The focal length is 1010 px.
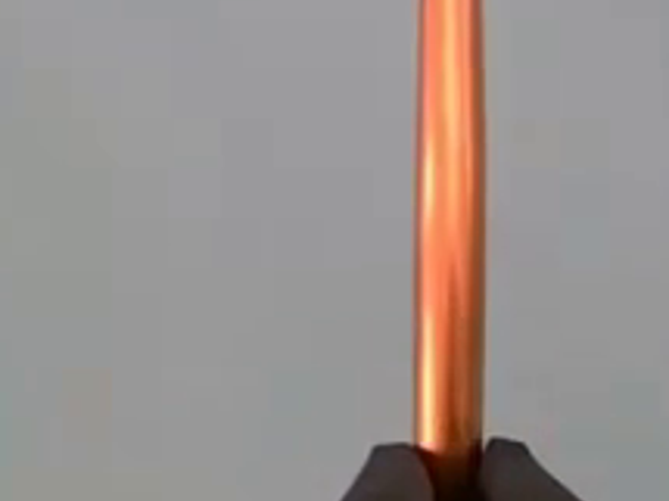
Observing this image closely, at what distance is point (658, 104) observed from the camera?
0.240 m

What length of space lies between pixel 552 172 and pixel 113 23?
142 millimetres

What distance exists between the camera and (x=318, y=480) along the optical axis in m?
0.251

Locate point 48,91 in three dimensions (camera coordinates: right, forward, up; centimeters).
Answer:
(-8.6, 31.2, 4.7)

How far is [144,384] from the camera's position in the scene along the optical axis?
0.277 meters

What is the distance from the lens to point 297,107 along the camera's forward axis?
0.277m

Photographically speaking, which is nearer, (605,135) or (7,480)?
(605,135)

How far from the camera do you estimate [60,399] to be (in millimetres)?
286

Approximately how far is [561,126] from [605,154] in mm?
13

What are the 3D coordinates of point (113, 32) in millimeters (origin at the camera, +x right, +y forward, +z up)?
(-65, 307, 64)

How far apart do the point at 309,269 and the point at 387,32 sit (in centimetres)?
6.6

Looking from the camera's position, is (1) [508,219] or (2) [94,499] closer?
(1) [508,219]

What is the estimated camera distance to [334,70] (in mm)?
275

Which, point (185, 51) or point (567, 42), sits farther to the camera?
point (185, 51)

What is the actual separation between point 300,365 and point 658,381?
0.291ft

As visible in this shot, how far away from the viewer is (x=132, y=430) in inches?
10.83

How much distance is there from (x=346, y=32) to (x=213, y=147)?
48 millimetres

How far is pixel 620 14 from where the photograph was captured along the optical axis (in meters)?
0.248

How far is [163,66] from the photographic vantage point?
29.8 centimetres

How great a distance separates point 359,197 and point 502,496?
180 millimetres

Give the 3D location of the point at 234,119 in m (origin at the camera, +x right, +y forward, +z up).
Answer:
(-0.027, 0.284, 0.036)
